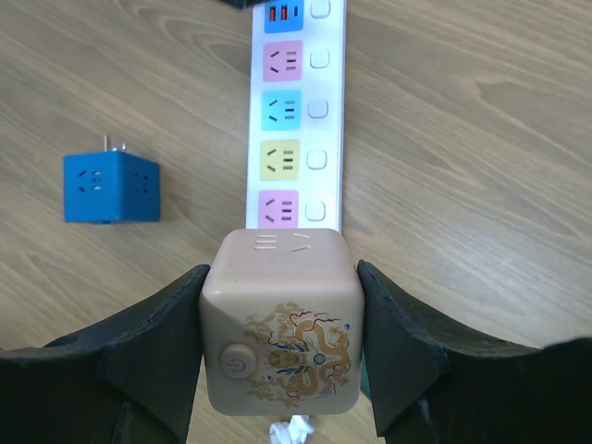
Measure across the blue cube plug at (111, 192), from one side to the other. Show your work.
Physical size ≈ 6.1 cm
Edge pixels: (111, 150), (111, 223)
Size in pixels = 223 − 150 = 73 px
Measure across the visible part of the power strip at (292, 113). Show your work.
Physical size ≈ 7.8 cm
Edge pixels: (250, 112), (343, 115)
Size in pixels = √((343 − 250)² + (115 − 112)²) = 93 px
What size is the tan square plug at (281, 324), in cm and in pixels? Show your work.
Physical size ≈ 7.1 cm
Edge pixels: (281, 229), (281, 413)
Size in pixels = 413 − 229 = 184 px
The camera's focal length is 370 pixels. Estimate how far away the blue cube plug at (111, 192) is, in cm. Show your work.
Distance = focal length × physical size ÷ size in pixels = 370 × 6.1 ÷ 73 = 30.9 cm
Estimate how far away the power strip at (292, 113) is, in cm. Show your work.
Distance = focal length × physical size ÷ size in pixels = 370 × 7.8 ÷ 93 = 31.0 cm
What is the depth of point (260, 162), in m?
0.304
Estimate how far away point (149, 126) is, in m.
0.362
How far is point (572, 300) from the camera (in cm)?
27.9
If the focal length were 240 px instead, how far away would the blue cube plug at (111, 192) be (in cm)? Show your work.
Distance = focal length × physical size ÷ size in pixels = 240 × 6.1 ÷ 73 = 20.1 cm
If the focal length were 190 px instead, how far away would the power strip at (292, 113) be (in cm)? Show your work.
Distance = focal length × physical size ÷ size in pixels = 190 × 7.8 ÷ 93 = 15.9 cm
